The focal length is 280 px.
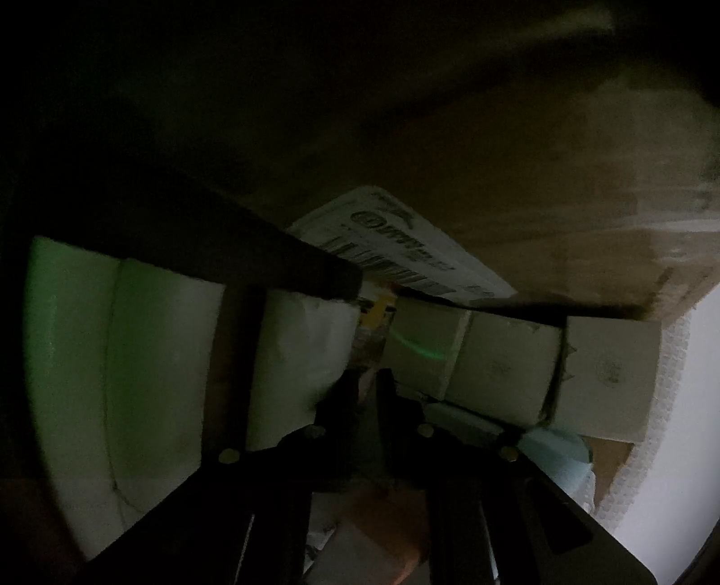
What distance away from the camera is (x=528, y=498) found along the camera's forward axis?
47mm

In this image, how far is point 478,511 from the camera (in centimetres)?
4.5

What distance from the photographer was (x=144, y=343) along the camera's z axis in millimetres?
70

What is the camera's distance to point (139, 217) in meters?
0.067

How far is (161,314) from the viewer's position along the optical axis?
0.074 m

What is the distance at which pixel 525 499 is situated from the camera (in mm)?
46

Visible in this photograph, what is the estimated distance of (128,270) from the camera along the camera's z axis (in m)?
0.066

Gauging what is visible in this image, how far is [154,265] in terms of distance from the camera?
0.072 meters

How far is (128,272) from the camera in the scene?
0.216 ft
